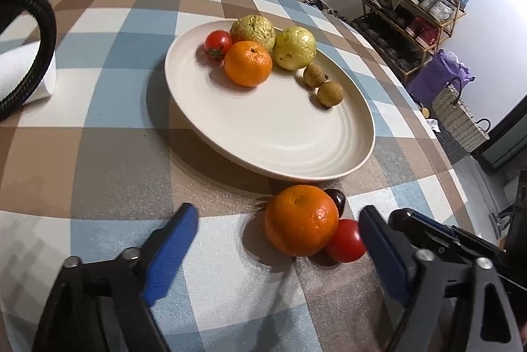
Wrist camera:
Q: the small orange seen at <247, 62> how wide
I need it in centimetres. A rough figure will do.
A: 4 centimetres
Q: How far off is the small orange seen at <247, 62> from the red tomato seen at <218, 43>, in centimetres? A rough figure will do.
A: 4 centimetres
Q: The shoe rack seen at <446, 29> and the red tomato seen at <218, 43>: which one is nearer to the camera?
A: The red tomato
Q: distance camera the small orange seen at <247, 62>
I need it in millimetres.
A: 177 millimetres
